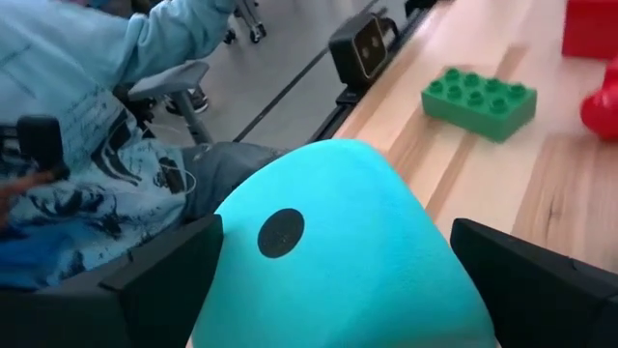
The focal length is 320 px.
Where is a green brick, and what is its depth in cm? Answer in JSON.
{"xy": [479, 100], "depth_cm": 19.7}
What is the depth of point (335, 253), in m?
0.081
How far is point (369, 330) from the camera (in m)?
0.069
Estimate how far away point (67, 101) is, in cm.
56.9
